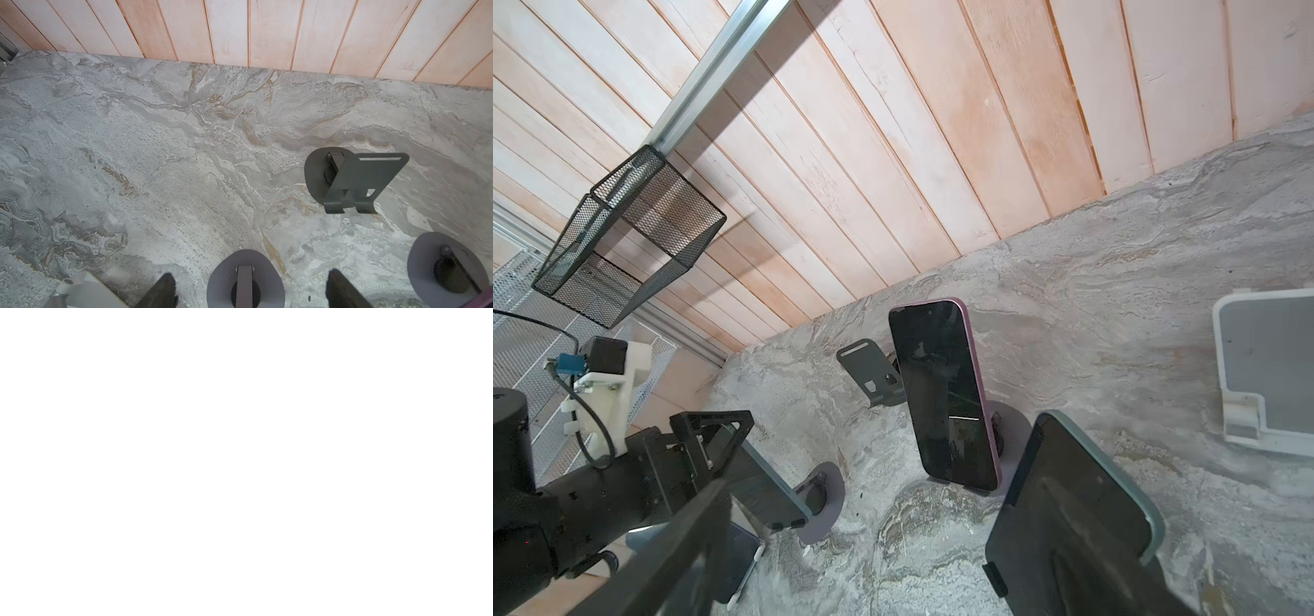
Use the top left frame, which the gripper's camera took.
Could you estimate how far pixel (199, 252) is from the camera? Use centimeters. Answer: 23.5 cm
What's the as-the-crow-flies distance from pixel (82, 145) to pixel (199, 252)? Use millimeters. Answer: 237 mm
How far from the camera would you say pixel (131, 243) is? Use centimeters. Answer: 24.3 cm
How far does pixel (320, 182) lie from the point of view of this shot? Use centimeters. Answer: 26.4 cm
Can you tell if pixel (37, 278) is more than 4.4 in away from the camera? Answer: yes
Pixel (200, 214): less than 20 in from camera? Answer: yes
